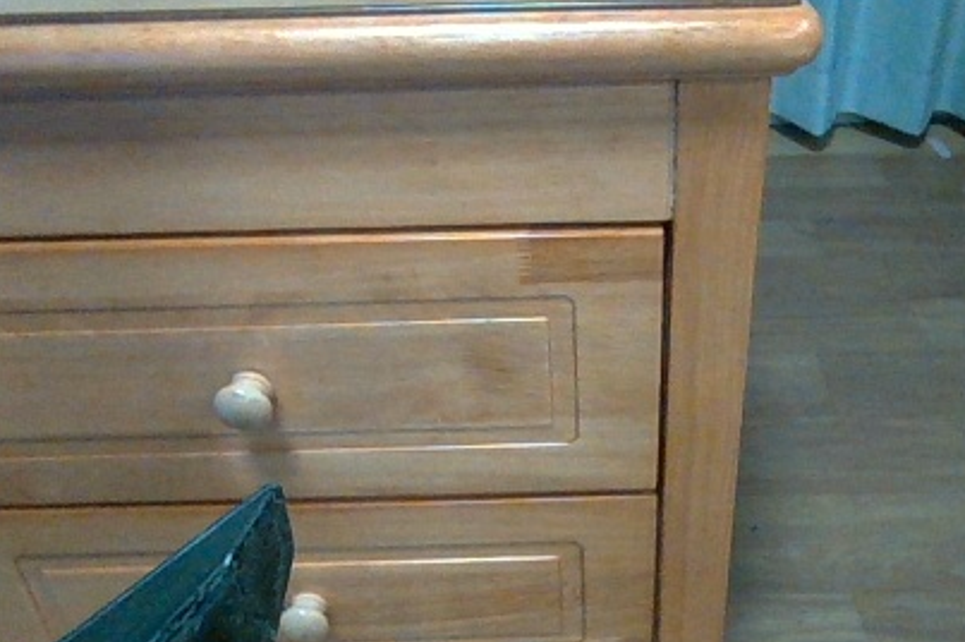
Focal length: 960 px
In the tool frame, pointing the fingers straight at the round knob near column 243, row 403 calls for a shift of 16 cm left and 18 cm down.
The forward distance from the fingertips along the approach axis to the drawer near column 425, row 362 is 28 cm.
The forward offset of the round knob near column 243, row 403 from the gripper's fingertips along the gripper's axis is 26 cm.
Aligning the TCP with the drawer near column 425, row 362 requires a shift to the left.
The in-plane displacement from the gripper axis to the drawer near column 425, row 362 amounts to 8 cm left and 17 cm down.
